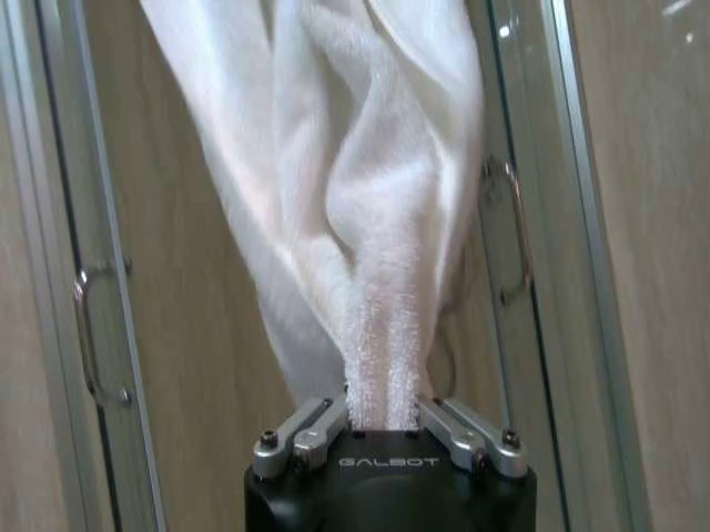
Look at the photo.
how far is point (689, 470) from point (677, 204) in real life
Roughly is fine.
0.27 meters.
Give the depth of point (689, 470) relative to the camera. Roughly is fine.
0.48 meters.
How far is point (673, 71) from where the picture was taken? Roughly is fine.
0.46 meters.
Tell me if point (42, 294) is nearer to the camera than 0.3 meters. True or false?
False.
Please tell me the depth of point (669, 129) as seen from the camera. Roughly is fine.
0.47 meters.
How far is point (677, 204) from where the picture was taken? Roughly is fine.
0.47 meters.
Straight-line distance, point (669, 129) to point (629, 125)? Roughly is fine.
0.04 meters.
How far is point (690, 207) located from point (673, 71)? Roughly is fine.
0.13 meters.
